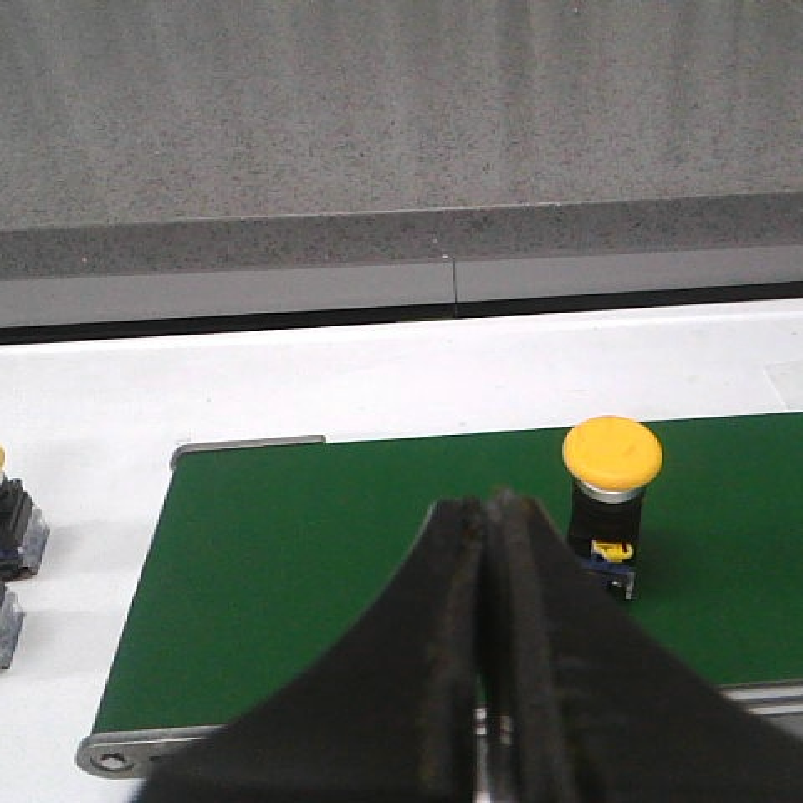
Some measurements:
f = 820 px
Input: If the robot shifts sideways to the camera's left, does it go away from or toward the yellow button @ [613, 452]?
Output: away from
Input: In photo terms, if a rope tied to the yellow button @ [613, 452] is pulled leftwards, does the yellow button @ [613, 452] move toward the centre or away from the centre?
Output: toward the centre
